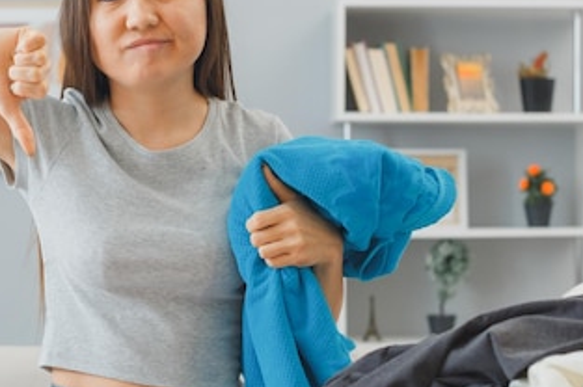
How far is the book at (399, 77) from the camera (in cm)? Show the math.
Endpoints: (389, 42), (407, 112)
Physical size ≈ 22.1 cm
Size in pixels = √((407 − 389)² + (112 − 42)²) = 72 px
Focal length ≈ 1550 px
Depth = focal length × physical size ÷ size in pixels = 1550 × 22.1 ÷ 72 = 475.8 cm
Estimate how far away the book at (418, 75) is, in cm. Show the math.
Endpoints: (419, 46), (419, 112)
Physical size ≈ 20.2 cm
Size in pixels = 112 − 46 = 66 px
Depth = focal length × physical size ÷ size in pixels = 1550 × 20.2 ÷ 66 = 474.4 cm
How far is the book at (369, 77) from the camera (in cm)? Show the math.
Endpoints: (358, 42), (378, 113)
Physical size ≈ 22.3 cm
Size in pixels = √((378 − 358)² + (113 − 42)²) = 74 px
Depth = focal length × physical size ÷ size in pixels = 1550 × 22.3 ÷ 74 = 467.1 cm
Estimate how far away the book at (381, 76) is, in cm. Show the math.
Endpoints: (375, 48), (392, 113)
Physical size ≈ 20.6 cm
Size in pixels = √((392 − 375)² + (113 − 48)²) = 67 px
Depth = focal length × physical size ÷ size in pixels = 1550 × 20.6 ÷ 67 = 476.6 cm
